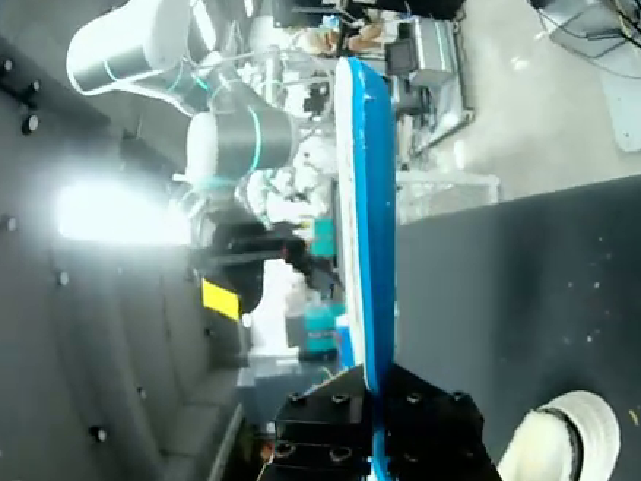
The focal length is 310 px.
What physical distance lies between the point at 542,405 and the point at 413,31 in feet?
6.391

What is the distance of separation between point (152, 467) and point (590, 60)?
4727mm

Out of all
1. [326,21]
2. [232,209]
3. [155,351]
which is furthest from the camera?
[155,351]

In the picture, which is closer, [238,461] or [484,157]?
[484,157]

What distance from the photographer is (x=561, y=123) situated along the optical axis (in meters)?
0.819

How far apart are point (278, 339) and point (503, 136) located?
457.6cm

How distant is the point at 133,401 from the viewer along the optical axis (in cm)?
265.9

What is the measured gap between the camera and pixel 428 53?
4.791 feet

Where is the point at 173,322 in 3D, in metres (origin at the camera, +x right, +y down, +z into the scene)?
(-2.211, 1.139, 4.064)

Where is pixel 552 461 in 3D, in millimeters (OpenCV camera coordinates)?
(145, 147, 120)

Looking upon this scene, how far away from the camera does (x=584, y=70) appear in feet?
2.083

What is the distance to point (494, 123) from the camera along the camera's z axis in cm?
128.2

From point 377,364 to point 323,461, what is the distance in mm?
33

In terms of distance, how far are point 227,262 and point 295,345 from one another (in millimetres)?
1817

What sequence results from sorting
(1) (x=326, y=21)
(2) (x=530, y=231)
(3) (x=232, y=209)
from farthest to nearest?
(1) (x=326, y=21) → (3) (x=232, y=209) → (2) (x=530, y=231)

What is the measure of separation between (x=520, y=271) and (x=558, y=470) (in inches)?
7.34

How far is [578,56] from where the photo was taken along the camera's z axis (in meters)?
0.639

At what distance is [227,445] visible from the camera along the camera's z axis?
152.50 inches

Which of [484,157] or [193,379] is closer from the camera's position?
[484,157]

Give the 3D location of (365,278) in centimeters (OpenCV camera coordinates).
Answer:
(1.2, 1.0, 7.8)

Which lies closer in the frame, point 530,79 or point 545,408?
point 545,408

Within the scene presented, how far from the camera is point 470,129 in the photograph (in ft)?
4.967

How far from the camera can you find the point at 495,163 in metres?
1.311
